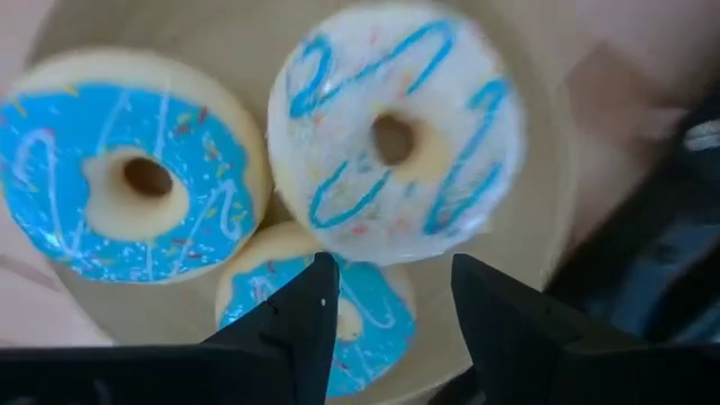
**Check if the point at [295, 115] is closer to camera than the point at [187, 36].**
yes

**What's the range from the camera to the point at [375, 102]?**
about 106 millimetres

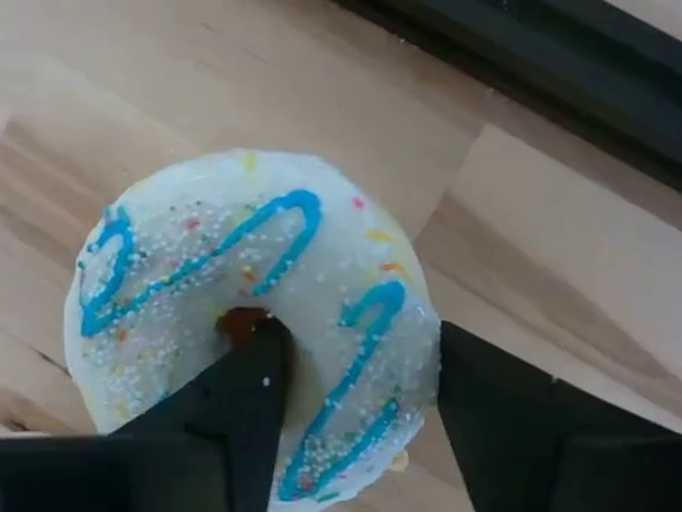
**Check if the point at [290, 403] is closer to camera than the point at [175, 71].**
yes

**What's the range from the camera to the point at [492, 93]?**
about 119 millimetres

